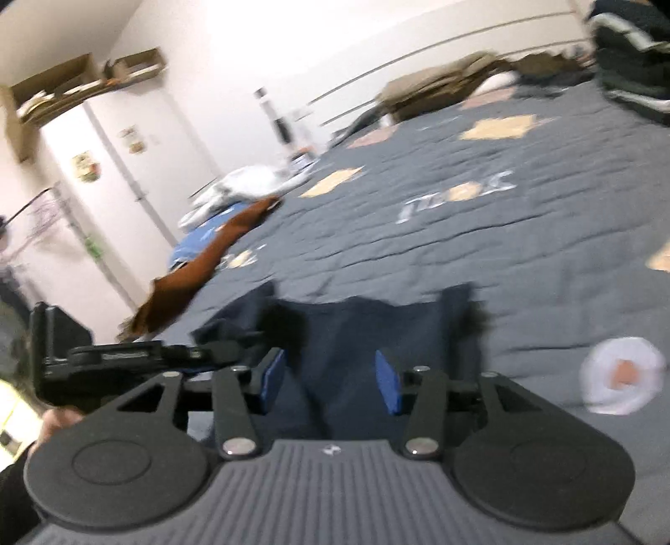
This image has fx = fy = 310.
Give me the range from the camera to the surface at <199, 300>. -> Approx. 688 mm.
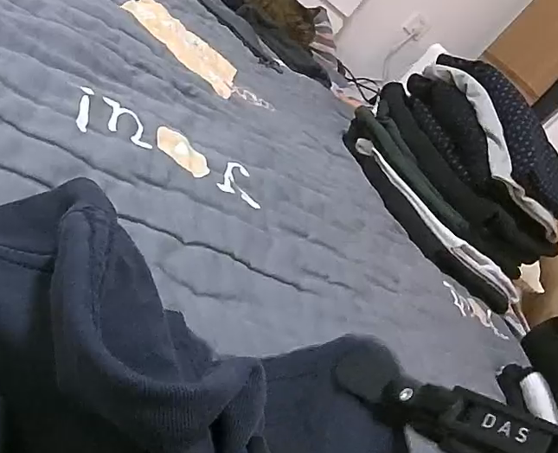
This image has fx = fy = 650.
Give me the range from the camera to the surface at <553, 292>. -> Approx. 1740 mm.
